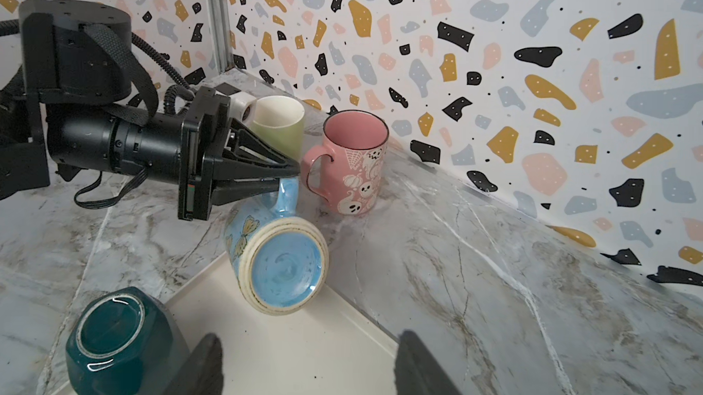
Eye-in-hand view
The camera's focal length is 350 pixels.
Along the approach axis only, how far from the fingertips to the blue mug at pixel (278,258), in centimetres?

Still 16.3 centimetres.

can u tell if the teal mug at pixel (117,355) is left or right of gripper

Left, judging by the image.

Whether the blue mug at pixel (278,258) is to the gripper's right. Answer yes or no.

no

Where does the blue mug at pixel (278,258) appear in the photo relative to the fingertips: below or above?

The blue mug at pixel (278,258) appears above the fingertips in the photo.

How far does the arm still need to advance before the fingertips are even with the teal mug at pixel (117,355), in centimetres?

Still 9.9 centimetres.

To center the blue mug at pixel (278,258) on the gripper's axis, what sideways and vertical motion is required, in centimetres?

Move 2.4 centimetres to the left and 12.0 centimetres down.

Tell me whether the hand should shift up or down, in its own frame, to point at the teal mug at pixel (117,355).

Move the gripper down.

